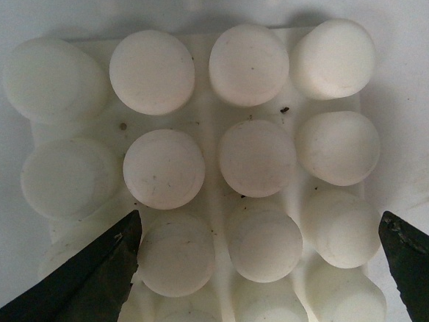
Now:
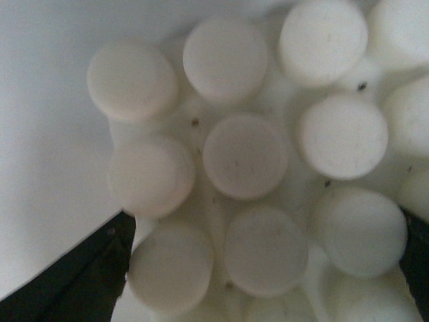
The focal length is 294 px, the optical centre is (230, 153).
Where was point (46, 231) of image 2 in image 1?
out of view
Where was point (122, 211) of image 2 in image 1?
on the gripper
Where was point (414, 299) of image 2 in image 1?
on the gripper
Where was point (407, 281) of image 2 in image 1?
on the gripper
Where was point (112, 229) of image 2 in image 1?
on the gripper
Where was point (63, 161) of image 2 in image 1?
out of view
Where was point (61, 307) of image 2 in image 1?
on the gripper
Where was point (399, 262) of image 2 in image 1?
on the gripper
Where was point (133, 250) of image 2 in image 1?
on the gripper
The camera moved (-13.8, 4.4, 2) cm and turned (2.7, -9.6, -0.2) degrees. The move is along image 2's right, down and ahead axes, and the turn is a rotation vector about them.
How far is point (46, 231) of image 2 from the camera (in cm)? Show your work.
Match in image 1: out of view, so can't triangulate
Estimated depth ≈ 11.7 cm
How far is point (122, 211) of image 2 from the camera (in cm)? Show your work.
Match in image 1: it moves with the camera, so can't triangulate
Estimated depth ≈ 9.6 cm
